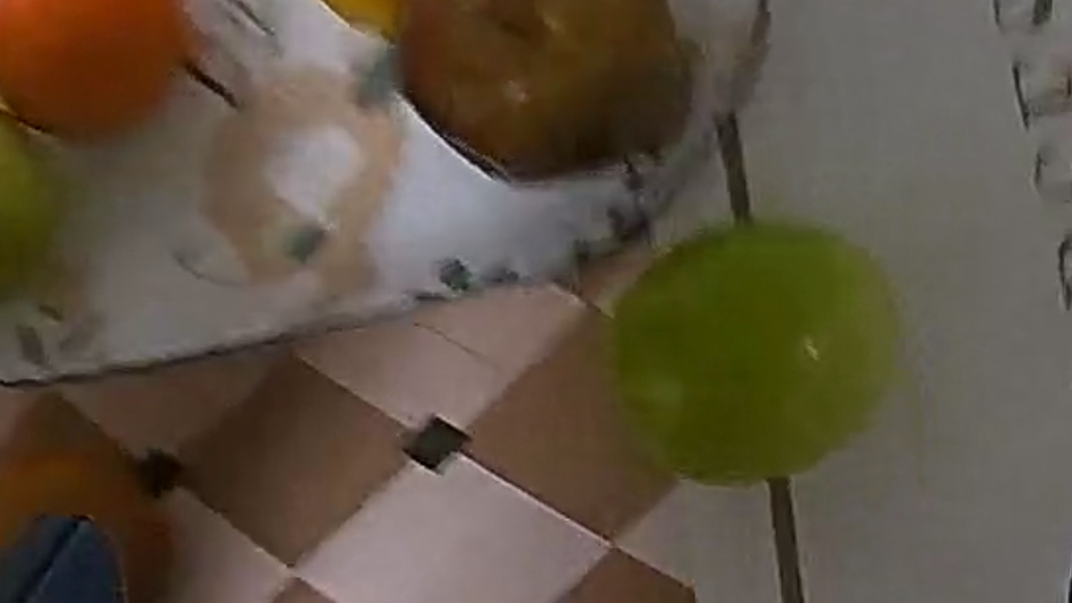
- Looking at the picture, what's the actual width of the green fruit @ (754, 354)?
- 61 mm
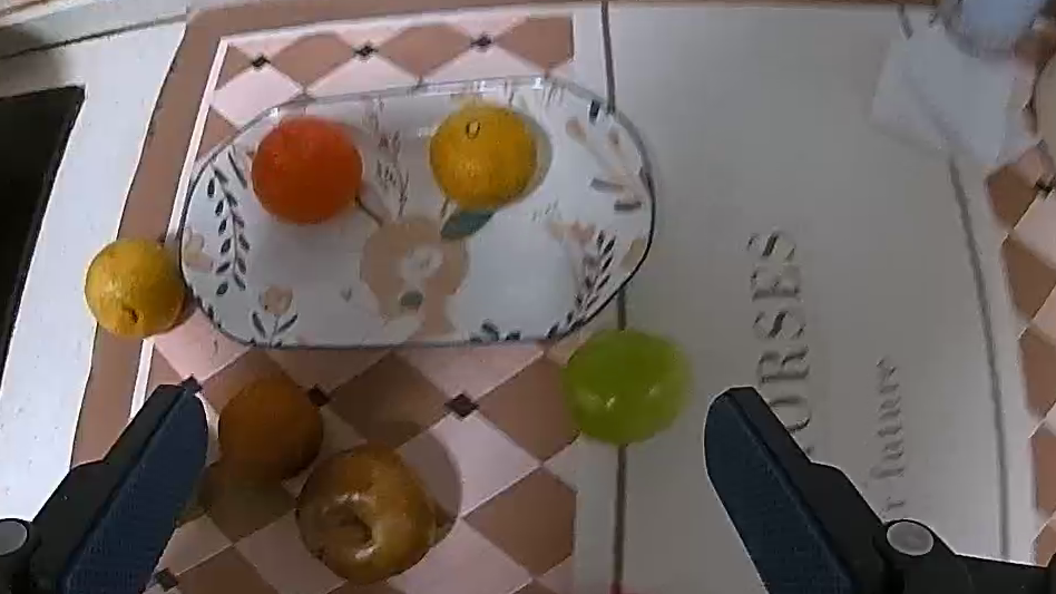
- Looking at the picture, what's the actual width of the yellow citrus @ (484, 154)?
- 56 mm
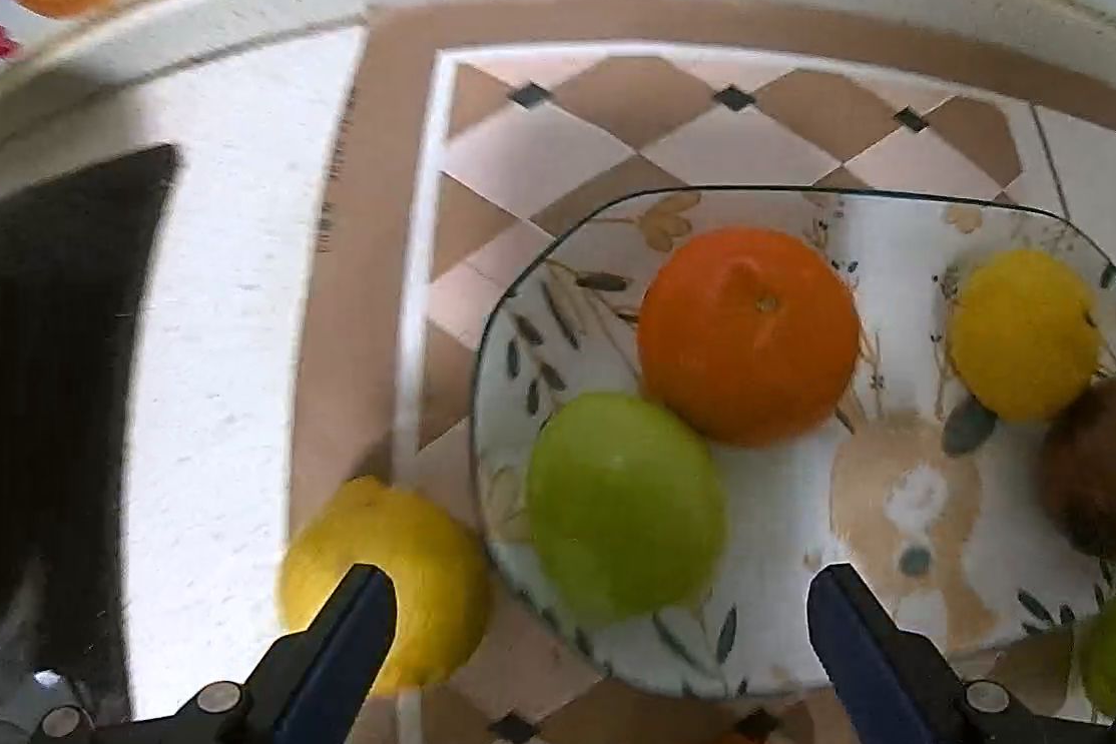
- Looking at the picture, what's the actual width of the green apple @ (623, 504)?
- 50 mm
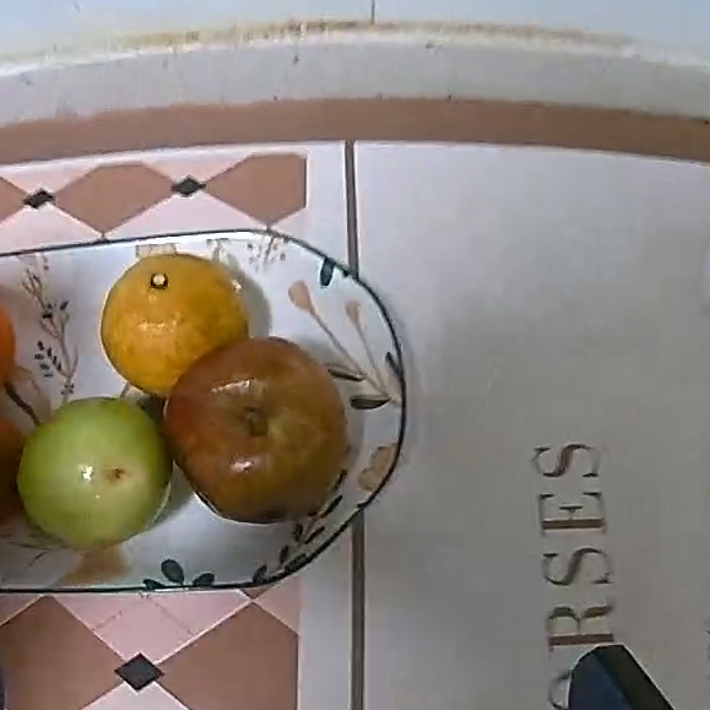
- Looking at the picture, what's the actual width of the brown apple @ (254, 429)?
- 59 mm
